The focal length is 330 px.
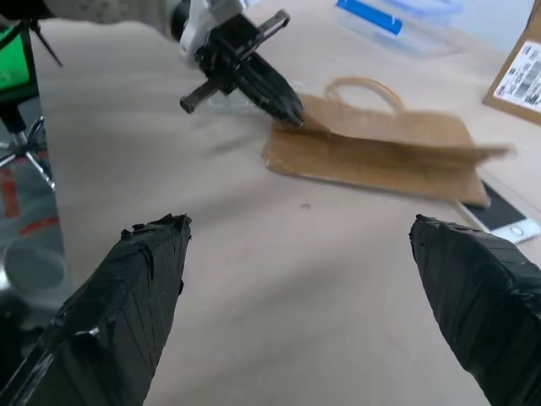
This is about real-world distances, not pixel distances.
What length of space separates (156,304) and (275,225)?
0.563 feet

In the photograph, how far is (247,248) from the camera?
228 millimetres

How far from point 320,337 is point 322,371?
19mm

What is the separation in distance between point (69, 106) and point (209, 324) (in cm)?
26.4

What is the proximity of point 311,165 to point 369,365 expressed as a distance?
0.544 ft

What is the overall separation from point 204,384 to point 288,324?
5.5 cm

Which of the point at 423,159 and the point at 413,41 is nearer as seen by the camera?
the point at 423,159

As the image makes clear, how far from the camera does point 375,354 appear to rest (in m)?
0.18

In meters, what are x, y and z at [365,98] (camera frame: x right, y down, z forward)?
(0.115, -0.120, 0.384)

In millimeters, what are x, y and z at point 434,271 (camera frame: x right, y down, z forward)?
(44, 18, 86)

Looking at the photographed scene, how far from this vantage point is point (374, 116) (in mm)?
355

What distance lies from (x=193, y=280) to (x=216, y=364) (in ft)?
0.18

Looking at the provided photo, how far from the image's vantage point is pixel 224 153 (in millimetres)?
291

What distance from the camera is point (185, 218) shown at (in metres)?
0.10

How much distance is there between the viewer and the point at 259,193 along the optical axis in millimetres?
264

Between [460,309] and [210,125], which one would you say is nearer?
[460,309]

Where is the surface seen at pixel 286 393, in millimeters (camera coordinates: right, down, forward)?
(10, 94, 162)

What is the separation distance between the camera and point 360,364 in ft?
0.57

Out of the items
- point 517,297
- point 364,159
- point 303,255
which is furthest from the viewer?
point 364,159

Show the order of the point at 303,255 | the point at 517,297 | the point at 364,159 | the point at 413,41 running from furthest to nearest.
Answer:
the point at 413,41
the point at 364,159
the point at 303,255
the point at 517,297

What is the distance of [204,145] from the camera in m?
0.30

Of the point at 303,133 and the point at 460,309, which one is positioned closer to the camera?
the point at 460,309

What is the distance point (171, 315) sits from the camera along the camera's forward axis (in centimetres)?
8.7
